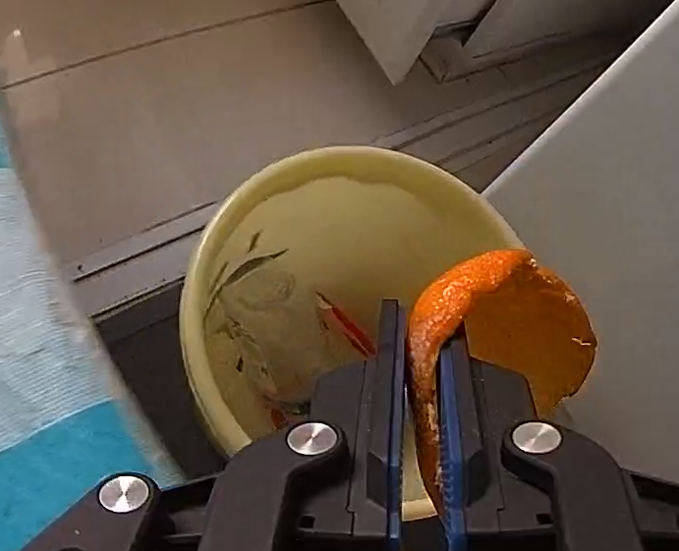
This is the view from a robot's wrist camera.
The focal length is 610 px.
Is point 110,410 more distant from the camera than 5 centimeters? Yes
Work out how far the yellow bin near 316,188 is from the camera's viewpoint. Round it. ~38 centimeters
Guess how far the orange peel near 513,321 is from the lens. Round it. ~13 centimeters
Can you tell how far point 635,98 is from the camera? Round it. ~33 centimeters
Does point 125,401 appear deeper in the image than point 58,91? No
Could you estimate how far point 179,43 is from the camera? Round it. ~65 centimeters
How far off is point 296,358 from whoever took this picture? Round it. ~48 centimeters
